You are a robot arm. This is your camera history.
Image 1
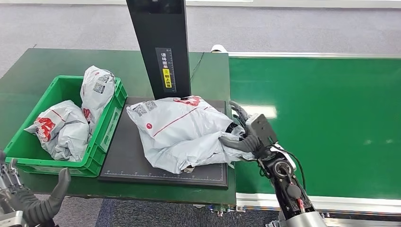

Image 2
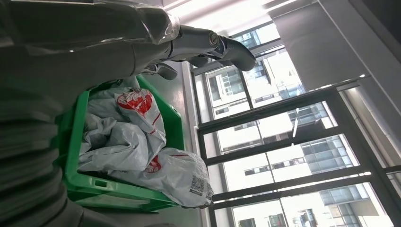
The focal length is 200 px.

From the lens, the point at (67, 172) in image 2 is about 11 inches away.
